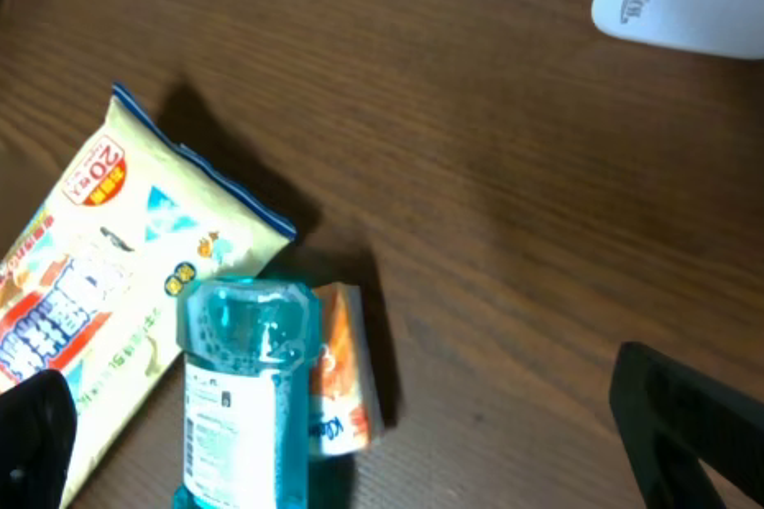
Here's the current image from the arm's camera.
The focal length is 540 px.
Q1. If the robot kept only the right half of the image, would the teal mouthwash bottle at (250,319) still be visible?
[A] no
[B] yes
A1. [A] no

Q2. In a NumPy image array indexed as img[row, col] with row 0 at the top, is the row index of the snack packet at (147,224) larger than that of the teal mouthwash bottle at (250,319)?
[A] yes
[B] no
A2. [B] no

